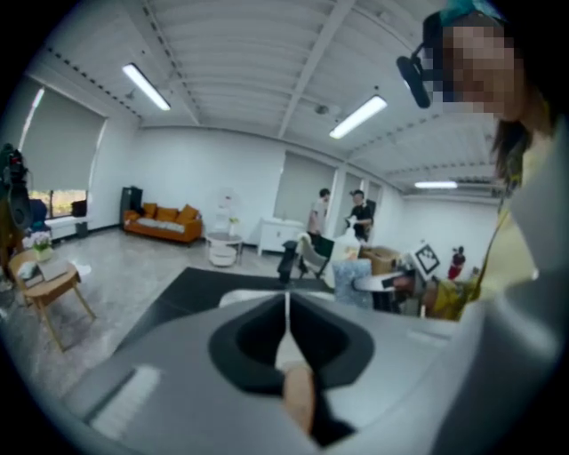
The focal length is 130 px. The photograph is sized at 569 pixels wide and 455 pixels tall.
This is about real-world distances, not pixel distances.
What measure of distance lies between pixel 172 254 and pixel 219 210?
124.1cm

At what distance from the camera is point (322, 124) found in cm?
220.8

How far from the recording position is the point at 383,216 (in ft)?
11.793

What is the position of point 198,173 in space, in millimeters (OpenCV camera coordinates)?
(-1919, -1196, 2544)

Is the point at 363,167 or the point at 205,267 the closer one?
the point at 205,267

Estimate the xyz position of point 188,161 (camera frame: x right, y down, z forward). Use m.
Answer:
(-2.184, -1.492, 2.430)

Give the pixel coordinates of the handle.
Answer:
(299, 398)

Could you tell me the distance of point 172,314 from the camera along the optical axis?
0.239 metres

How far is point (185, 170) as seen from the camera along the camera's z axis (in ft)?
8.040

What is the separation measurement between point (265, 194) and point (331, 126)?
6.575 ft

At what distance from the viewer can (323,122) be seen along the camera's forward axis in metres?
2.117

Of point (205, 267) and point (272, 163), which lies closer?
point (205, 267)

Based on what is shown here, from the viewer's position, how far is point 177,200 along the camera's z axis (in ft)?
8.234

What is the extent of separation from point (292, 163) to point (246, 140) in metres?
1.186

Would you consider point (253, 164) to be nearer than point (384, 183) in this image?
Yes

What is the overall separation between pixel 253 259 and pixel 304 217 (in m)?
1.659

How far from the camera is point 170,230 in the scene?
2083 mm

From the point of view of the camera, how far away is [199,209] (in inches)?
105.23
